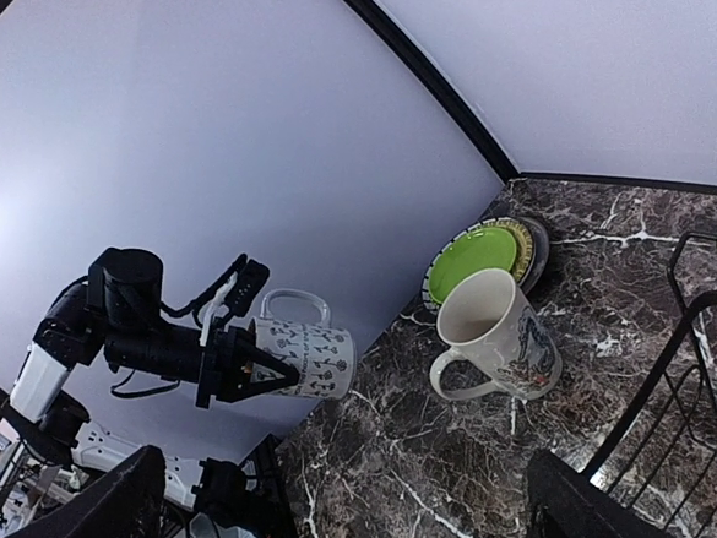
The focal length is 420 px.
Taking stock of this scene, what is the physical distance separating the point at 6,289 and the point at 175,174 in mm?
383

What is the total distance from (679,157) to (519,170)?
389 millimetres

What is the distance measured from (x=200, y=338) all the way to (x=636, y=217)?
0.550 meters

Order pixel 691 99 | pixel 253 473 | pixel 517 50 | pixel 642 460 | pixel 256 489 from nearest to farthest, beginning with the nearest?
pixel 642 460 → pixel 691 99 → pixel 517 50 → pixel 256 489 → pixel 253 473

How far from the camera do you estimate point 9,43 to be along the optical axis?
18.71 inches

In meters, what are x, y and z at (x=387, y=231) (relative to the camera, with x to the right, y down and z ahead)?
(0.054, -0.070, 0.774)

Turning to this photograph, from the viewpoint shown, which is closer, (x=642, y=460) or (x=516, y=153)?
(x=642, y=460)

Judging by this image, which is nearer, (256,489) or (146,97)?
(146,97)

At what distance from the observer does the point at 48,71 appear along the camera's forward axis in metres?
0.518

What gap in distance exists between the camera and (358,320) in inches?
31.09

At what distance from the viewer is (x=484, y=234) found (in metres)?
0.633

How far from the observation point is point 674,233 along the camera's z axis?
0.410 meters

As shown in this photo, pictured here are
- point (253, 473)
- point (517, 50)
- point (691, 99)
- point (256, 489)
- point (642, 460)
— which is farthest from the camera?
point (253, 473)

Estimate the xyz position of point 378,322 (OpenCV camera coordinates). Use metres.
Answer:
(0.038, 0.104, 0.804)

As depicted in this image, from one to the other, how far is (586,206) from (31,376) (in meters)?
0.789

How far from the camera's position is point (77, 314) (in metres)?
0.350

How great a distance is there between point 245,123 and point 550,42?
486 millimetres

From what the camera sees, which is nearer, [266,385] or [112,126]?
[266,385]

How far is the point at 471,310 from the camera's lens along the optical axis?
0.445m

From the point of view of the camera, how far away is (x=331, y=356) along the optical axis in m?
0.456

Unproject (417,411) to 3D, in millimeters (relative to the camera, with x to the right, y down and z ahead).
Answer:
(82, 196, 555)

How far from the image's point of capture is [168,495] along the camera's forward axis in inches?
19.23

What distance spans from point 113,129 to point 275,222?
323 mm
